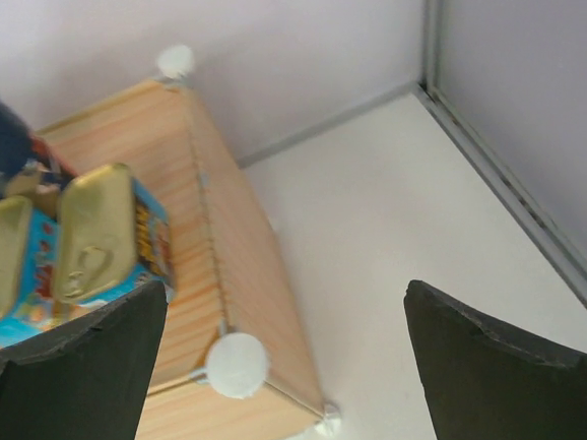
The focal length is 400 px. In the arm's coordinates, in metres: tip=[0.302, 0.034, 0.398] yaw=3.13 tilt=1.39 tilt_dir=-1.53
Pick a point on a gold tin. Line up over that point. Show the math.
Gold tin: pixel (114, 238)
Spot straight below the gripper: (367, 402)
Error right in the picture: about -0.120 m
Error up in the picture: about 0.061 m
Picture right, in the arm's axes = (cos(yaw), sin(yaw)) = (cos(3.13), sin(3.13)) = (-1.000, 0.012)
Picture up, in the arm's axes = (-sin(yaw), cos(yaw)) = (-0.012, -1.000)
Move = error right * picture right + error up * picture up = -0.120 * (-1.000, 0.012) + 0.061 * (-0.012, -1.000) = (0.119, -0.062) m
New position = tip + move = (0.302, 0.034) + (0.119, -0.062) = (0.421, -0.028) m
Length of the move = sqrt(0.119^2 + (-0.062)^2) = 0.134 m
Lined up already (within 0.02 m)? 0.134 >= 0.02, so no
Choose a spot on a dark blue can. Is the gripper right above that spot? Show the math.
Dark blue can: pixel (3, 152)
Spot straight below the gripper: (367, 402)
Error right in the picture: about -0.215 m
Error up in the picture: about 0.134 m
Picture right, in the arm's axes = (cos(yaw), sin(yaw)) = (cos(3.13), sin(3.13)) = (-1.000, 0.012)
Picture up, in the arm's axes = (-sin(yaw), cos(yaw)) = (-0.012, -1.000)
Move = error right * picture right + error up * picture up = -0.215 * (-1.000, 0.012) + 0.134 * (-0.012, -1.000) = (0.213, -0.137) m
New position = tip + move = (0.302, 0.034) + (0.213, -0.137) = (0.515, -0.103) m
Length of the move = sqrt(0.213^2 + (-0.137)^2) = 0.253 m
Lined up (within 0.02 m)? 0.253 >= 0.02, so no
